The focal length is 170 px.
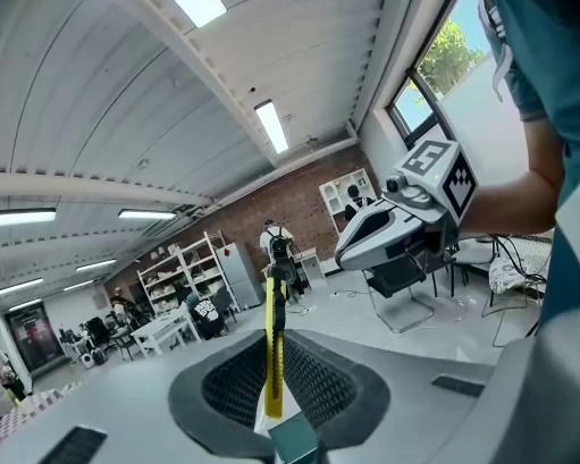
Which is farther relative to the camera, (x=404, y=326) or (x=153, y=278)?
(x=153, y=278)

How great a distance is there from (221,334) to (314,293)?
2843 mm

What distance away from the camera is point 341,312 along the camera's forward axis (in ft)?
10.733

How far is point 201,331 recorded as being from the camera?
3.546m

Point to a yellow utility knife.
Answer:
(272, 346)

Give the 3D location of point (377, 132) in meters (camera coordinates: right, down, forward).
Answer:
(2.434, -2.775, 4.223)

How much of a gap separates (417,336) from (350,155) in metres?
5.604

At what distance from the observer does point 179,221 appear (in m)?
5.887

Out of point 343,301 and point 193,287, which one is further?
point 193,287

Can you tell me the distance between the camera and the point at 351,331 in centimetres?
254.8

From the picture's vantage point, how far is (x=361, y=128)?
4.930 m

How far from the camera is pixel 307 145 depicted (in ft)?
18.485

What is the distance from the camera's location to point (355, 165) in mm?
5689

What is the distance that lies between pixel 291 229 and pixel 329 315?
3459 mm

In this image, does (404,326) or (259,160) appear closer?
(404,326)

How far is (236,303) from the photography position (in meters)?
5.436

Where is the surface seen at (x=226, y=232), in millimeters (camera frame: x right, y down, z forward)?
(-2478, -22, 6419)

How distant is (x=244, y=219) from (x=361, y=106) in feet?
17.163
